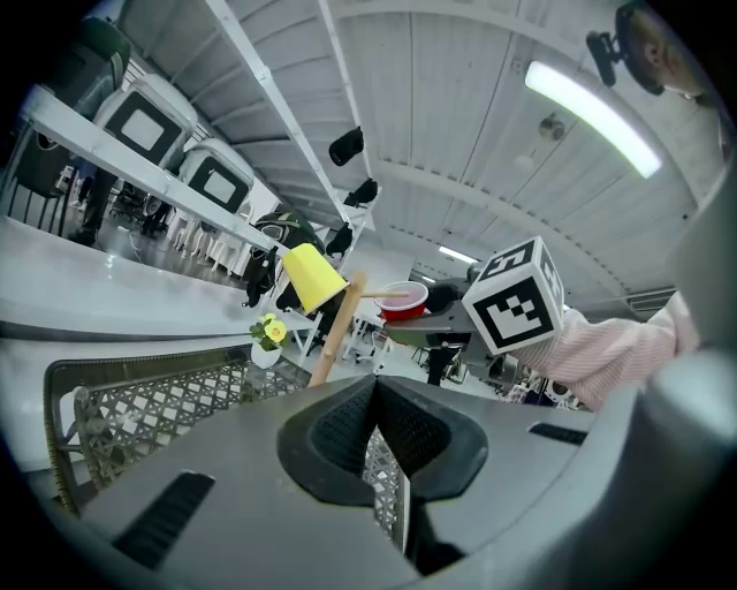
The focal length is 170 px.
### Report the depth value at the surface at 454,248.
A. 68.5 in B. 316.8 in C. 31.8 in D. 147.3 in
D

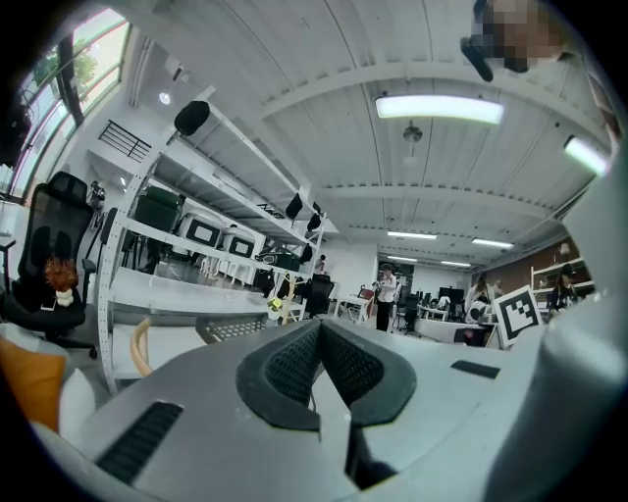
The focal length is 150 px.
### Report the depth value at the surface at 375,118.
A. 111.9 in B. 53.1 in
B

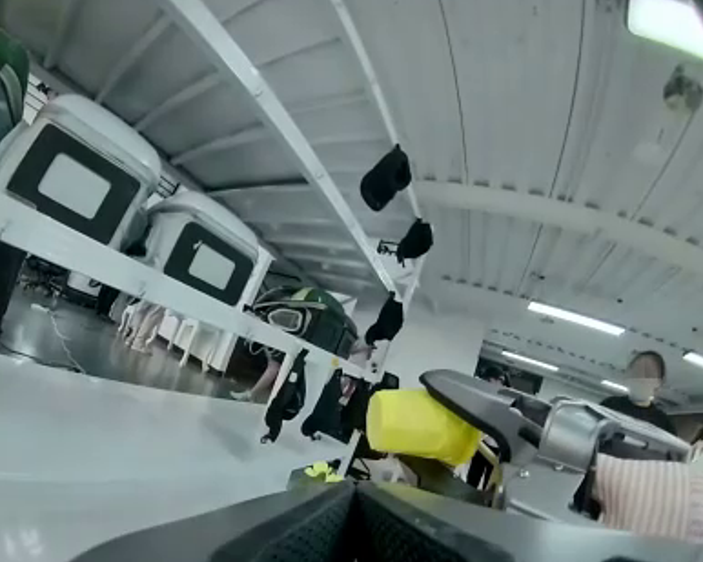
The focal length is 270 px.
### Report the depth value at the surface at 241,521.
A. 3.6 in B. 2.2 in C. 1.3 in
B

